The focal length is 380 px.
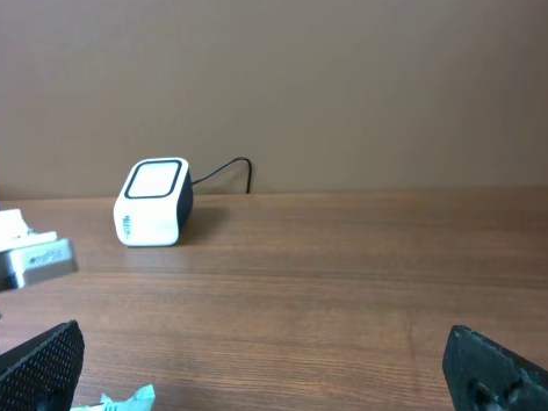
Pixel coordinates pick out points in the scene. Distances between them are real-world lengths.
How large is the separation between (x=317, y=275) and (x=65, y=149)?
0.511 metres

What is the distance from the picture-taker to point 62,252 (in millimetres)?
237

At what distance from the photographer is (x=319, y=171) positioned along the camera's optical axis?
24.36 inches

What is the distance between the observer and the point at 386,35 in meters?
0.514

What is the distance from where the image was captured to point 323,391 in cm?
29.2

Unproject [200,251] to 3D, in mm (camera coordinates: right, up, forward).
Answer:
(-97, -60, 491)

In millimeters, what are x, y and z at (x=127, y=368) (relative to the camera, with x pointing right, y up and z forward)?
(-129, -143, 325)

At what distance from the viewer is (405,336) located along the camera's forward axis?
0.336 m

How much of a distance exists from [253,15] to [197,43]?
91 millimetres

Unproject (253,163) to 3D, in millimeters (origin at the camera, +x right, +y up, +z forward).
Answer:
(-34, 70, 626)

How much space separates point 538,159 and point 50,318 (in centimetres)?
68.3

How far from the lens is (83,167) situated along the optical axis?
2.196 feet

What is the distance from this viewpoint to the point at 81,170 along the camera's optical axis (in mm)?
672

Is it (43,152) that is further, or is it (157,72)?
(43,152)

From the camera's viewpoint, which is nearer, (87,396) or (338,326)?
(87,396)

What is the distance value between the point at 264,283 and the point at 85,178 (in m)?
0.446

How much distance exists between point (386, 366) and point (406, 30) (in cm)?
42.7

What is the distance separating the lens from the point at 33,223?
0.607 metres

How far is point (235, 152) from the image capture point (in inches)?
24.45

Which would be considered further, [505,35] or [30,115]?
[30,115]

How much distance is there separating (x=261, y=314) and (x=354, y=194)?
0.303m

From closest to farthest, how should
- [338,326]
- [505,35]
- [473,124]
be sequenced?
[338,326] < [505,35] < [473,124]

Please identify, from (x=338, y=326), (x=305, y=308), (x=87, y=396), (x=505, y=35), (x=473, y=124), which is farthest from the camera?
(x=473, y=124)
